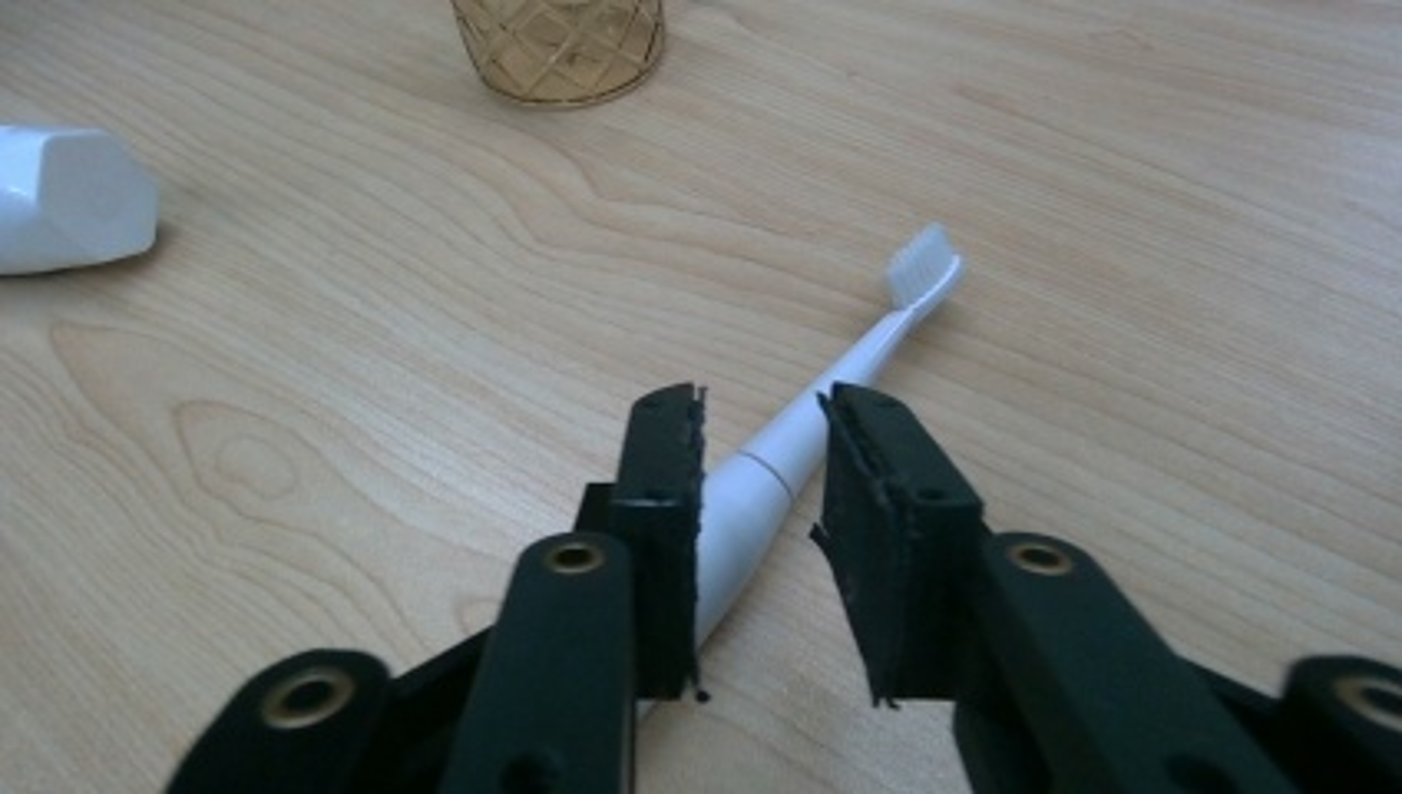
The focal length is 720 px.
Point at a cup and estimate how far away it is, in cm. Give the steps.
Location: (563, 54)
Endpoints: (471, 52), (659, 52)
Apparent size = 659 - 471 = 188 px
True size ≈ 6.4 cm
Depth = focal length · true size / apparent size = 720 · 6.4 / 188 = 24.5 cm
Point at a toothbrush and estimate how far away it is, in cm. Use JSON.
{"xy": [755, 481], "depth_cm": 14.6}
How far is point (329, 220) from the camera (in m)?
0.221
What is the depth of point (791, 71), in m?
0.254
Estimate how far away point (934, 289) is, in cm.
18.2
